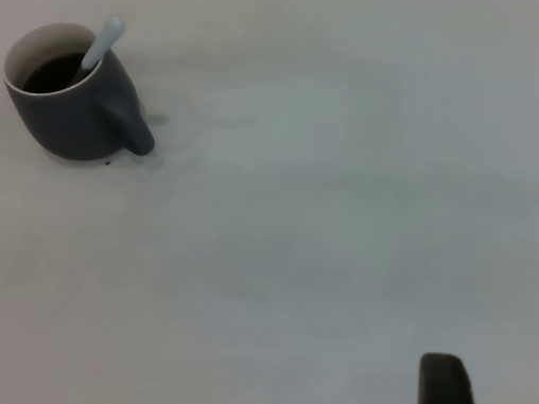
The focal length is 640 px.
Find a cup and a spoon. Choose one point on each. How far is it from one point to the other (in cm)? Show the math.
Cup: pixel (68, 121), depth ≈ 53.4 cm
Spoon: pixel (105, 40), depth ≈ 50.9 cm
Gap in the image plane ≈ 7.1 cm
Depth gap = 53.4 - 50.9 = 2.5 cm
Distance = √(gap in the image plane² + depth gap²) = √(7.1² + 2.5²) = 7.5 cm
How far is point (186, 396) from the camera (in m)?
0.473
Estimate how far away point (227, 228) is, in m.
0.543
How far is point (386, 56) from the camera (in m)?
0.637
